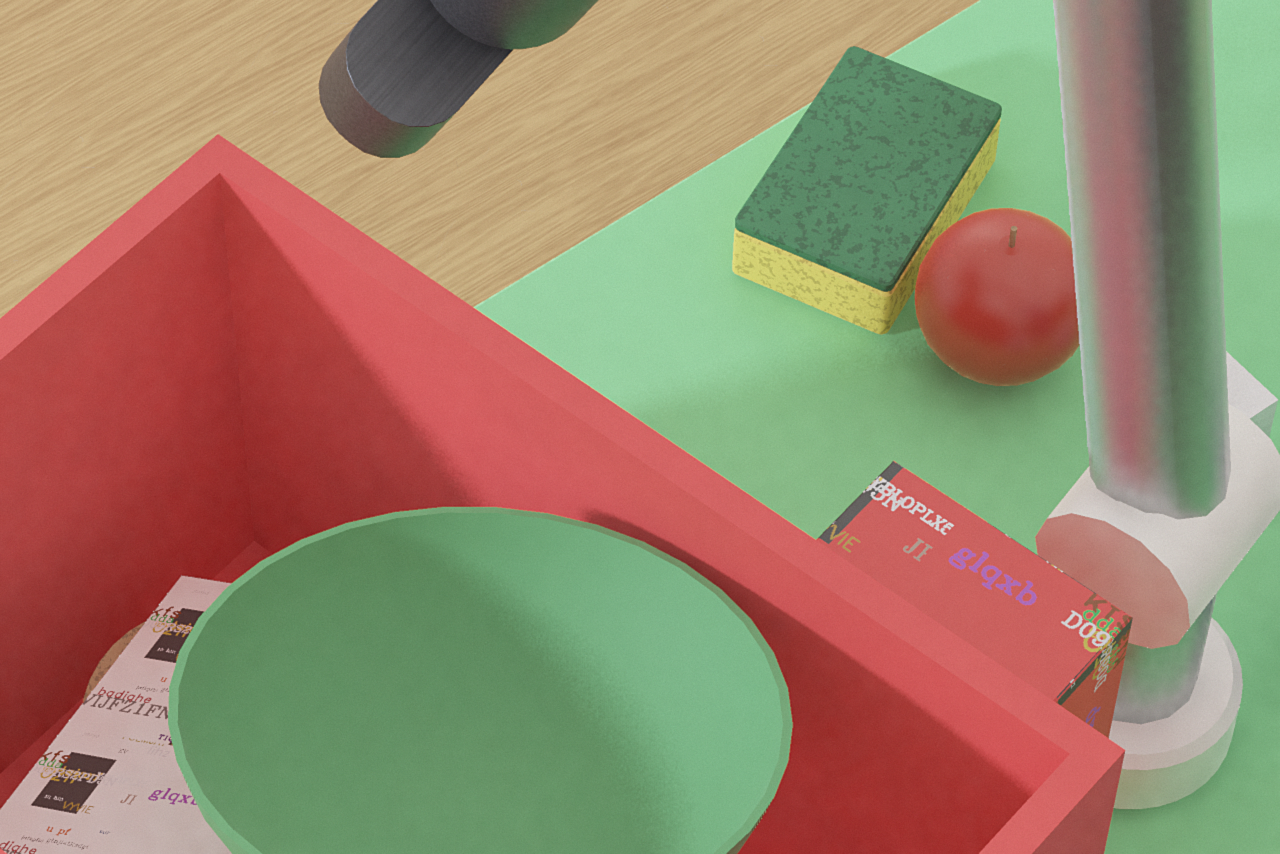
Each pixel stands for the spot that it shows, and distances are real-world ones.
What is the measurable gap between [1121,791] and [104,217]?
110.8 centimetres

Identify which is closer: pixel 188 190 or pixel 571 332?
pixel 188 190

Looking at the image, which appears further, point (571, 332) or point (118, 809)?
point (571, 332)

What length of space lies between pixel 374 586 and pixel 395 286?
3.95 inches

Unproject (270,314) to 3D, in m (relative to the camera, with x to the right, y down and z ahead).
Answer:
(-0.128, -0.039, 1.488)

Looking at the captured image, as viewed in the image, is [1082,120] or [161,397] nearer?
[1082,120]

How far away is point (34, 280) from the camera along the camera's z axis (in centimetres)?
248.0

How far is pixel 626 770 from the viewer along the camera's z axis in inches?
54.24

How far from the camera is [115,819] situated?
4.620 feet

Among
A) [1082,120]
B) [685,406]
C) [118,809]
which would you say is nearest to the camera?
[1082,120]

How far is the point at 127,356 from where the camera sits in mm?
1464

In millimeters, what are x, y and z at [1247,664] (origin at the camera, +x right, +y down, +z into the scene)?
(227, 89, 1599)

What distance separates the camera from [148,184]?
2.52 metres

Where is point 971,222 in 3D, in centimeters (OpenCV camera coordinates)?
(12.7, -7.9, 164.7)

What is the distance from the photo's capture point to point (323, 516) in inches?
61.62

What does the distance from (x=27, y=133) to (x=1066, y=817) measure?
4.491 feet

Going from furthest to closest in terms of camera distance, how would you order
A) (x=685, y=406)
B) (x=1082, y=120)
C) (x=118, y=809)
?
(x=685, y=406), (x=118, y=809), (x=1082, y=120)

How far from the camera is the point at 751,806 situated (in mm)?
1322

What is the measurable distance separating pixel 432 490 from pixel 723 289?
245 mm

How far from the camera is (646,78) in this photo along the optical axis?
8.467ft

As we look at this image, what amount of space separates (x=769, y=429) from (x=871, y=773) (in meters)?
0.28

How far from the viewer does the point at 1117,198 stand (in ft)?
4.38

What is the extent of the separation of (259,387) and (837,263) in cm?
25.6
